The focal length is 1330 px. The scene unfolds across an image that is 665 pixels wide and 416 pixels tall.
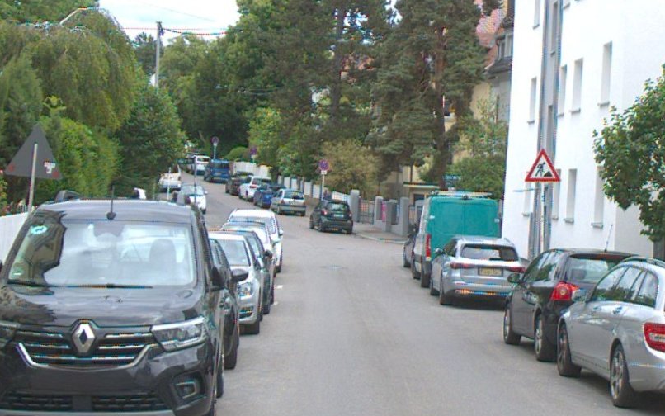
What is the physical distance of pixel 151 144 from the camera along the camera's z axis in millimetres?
39252

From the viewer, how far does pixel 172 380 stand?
30.4 feet

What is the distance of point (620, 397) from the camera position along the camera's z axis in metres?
13.1

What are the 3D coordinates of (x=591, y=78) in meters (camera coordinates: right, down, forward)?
(6.39, -3.06, 32.64)

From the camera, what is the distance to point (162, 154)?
41.2 meters

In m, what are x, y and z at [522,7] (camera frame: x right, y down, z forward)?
(6.32, -6.37, 44.16)

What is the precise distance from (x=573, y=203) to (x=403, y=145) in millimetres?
28936

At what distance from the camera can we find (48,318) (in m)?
9.32

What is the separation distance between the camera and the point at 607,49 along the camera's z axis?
31264mm

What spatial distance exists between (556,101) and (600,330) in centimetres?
2304

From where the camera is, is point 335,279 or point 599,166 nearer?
point 599,166

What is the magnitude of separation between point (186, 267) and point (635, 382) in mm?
4493

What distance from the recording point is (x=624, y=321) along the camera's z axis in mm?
13281

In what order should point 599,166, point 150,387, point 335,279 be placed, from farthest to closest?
point 335,279, point 599,166, point 150,387

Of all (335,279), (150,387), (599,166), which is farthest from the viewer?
(335,279)

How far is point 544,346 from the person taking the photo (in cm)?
1767

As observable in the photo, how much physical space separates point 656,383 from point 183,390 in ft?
17.0

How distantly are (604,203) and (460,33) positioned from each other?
1308 inches

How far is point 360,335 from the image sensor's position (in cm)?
2045

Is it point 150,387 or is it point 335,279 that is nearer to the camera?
point 150,387

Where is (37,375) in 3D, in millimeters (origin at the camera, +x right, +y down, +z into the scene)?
(-2021, 1096, 9269)

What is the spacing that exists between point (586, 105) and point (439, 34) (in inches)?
1326
